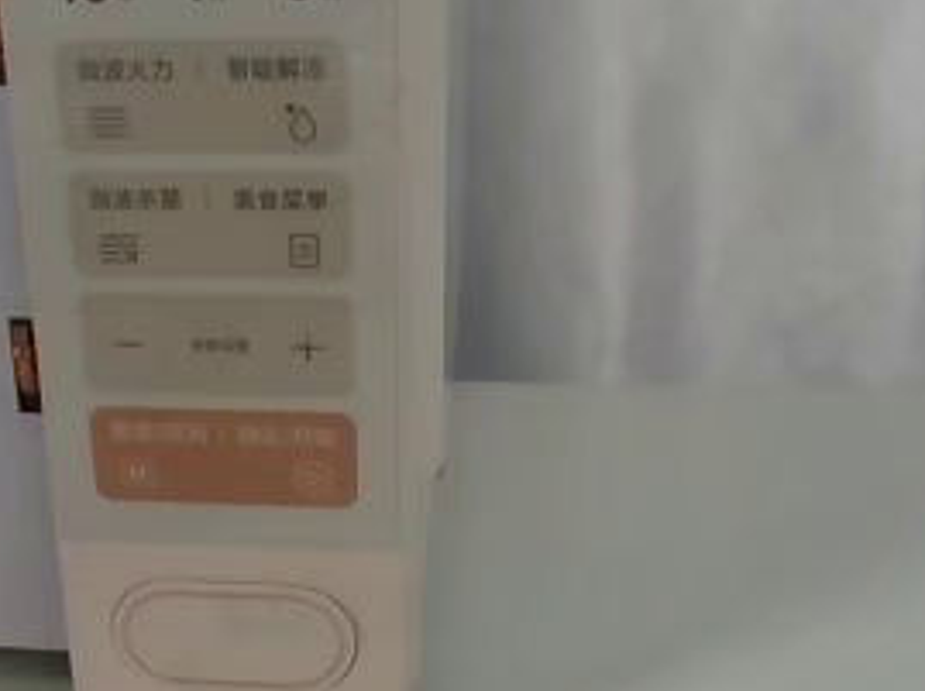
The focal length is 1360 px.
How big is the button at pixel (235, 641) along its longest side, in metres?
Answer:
about 0.06 metres
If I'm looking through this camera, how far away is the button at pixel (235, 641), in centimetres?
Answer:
about 32 centimetres
